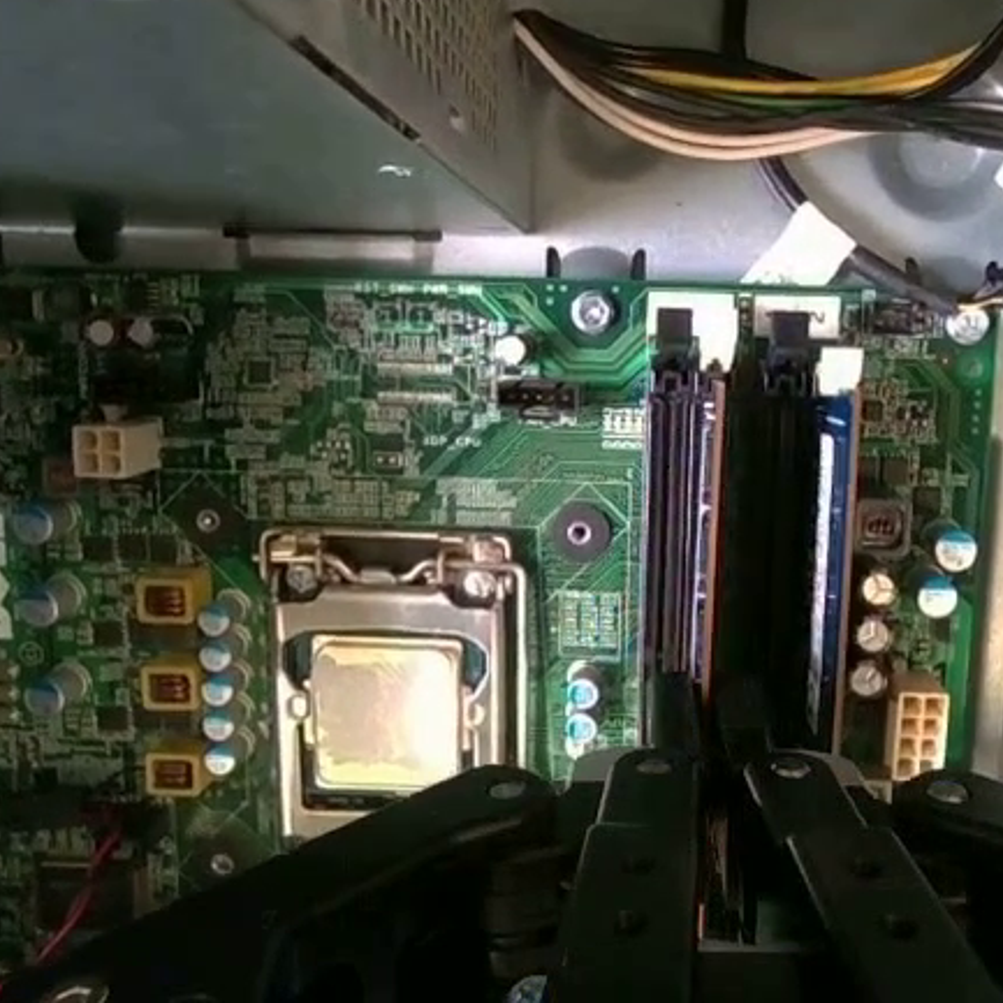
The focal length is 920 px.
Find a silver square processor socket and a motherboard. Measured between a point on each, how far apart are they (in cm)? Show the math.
Silver square processor socket: at (387, 696), depth ≈ 18.3 cm
Motherboard: at (265, 552), depth ≈ 17.8 cm
Gap in the image plane ≈ 3.7 cm
Depth gap = 18.3 - 17.8 = 0.5 cm
Straight-line distance = √(gap in the image plane² + depth gap²) = √(3.7² + 0.5²) = 3.7 cm
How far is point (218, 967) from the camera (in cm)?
7.4
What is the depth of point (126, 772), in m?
0.192
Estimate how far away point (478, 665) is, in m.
0.183
